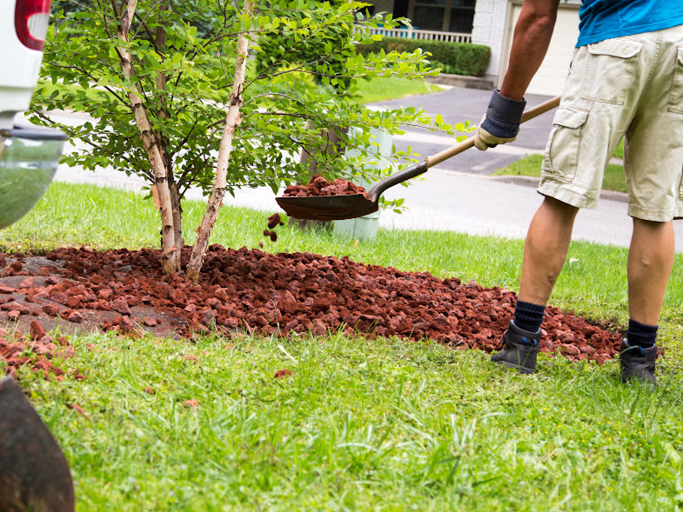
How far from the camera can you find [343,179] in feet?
13.9

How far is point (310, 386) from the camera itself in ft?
9.38

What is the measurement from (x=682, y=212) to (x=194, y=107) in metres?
2.02

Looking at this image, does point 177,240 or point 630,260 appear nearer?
point 630,260

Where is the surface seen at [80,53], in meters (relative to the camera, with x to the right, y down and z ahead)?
(-1.10, -0.85, 3.64)

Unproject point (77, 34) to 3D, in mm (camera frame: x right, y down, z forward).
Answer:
(-1135, -953, 3724)

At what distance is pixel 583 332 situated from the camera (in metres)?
4.39

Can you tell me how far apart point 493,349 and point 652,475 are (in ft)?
4.23

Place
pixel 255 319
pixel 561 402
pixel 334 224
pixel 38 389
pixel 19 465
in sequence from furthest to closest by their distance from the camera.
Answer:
pixel 334 224 > pixel 255 319 > pixel 561 402 > pixel 38 389 > pixel 19 465

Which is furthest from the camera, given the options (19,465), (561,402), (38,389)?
(561,402)

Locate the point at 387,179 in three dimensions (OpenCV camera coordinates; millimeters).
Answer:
(208, -348, 4039)

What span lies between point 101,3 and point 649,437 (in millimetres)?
2625

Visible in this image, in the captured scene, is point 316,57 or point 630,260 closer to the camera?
point 630,260

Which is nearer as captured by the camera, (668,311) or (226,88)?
(226,88)

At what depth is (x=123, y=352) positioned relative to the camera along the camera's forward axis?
116 inches

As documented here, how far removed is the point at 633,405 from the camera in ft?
9.89

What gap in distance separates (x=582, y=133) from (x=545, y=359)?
964 mm

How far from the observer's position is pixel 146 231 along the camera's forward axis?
5606 millimetres

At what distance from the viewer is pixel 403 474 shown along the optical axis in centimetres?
227

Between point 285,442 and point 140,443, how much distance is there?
38cm

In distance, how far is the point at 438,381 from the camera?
3.09 meters

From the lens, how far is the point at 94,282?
389 centimetres

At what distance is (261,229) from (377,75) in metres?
2.43
